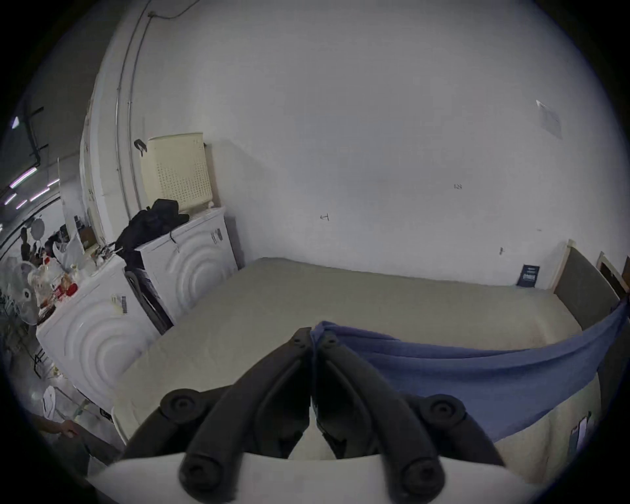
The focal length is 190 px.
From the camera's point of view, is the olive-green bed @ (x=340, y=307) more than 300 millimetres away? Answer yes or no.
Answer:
yes
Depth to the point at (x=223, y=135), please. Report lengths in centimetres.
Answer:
90.4 centimetres
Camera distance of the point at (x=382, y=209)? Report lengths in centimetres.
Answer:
81.3 centimetres
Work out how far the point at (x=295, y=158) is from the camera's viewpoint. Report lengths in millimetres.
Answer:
846 millimetres
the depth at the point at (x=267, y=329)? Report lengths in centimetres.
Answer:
61.3 centimetres
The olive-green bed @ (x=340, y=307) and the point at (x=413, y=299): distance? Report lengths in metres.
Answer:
0.316 metres
